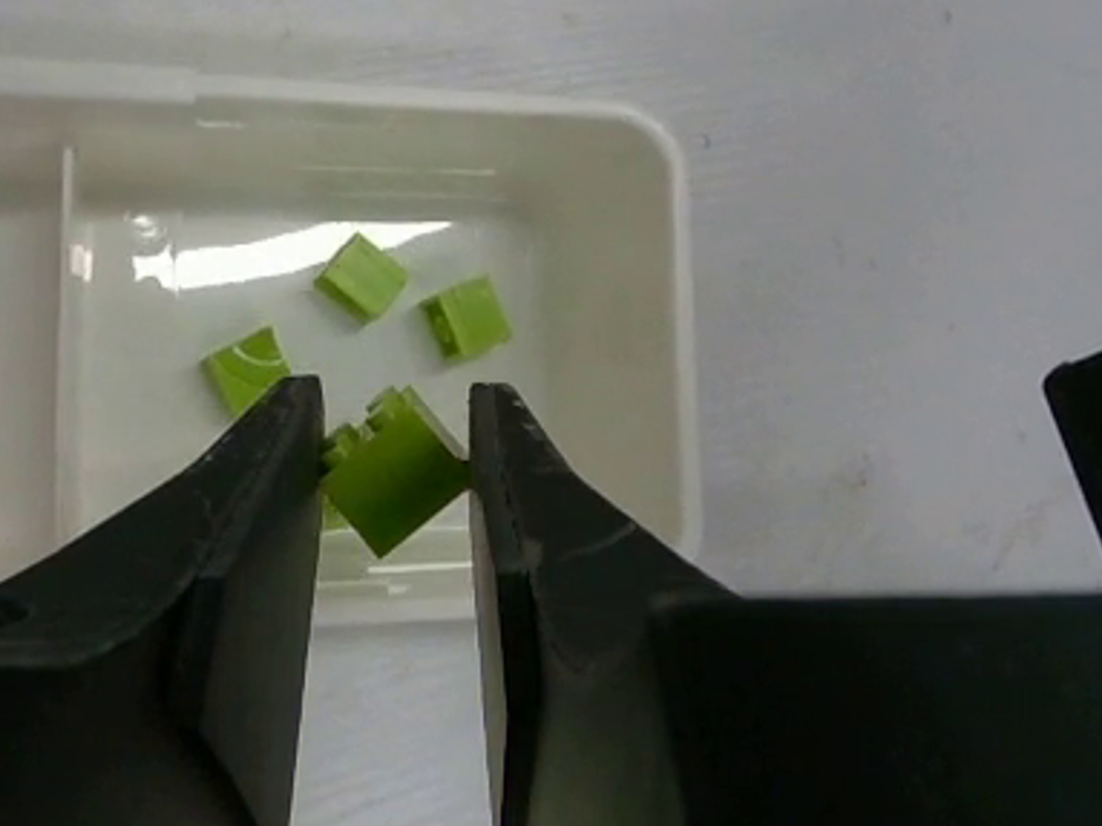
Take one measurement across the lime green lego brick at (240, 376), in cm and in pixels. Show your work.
Actual size ≈ 1.6 cm
Endpoints: (215, 390), (281, 355)
Size in the image = sqrt((281 - 215)^2 + (390 - 355)^2) = 75 px
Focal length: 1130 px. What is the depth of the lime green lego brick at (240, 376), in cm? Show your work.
Depth = focal length * actual size / size in the image = 1130 * 1.6 / 75 = 24.1 cm
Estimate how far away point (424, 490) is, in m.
0.14
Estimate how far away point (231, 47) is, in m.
0.27
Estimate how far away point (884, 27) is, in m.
0.31
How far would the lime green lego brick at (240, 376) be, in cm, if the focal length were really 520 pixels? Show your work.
Depth = focal length * actual size / size in the image = 520 * 1.6 / 75 = 11.1 cm
